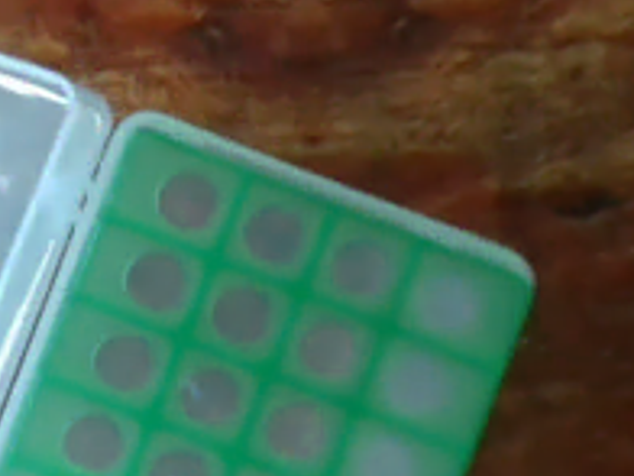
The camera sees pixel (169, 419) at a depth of 0.284 m.
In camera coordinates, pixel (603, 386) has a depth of 0.431 m.
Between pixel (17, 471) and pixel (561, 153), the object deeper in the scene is pixel (561, 153).
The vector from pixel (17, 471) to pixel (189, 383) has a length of 0.037 m.
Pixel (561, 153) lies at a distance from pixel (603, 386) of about 0.067 m.
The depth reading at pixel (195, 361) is 0.283 m.
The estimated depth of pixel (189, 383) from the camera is 0.283 m.
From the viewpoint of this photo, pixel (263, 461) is 0.286 m away.
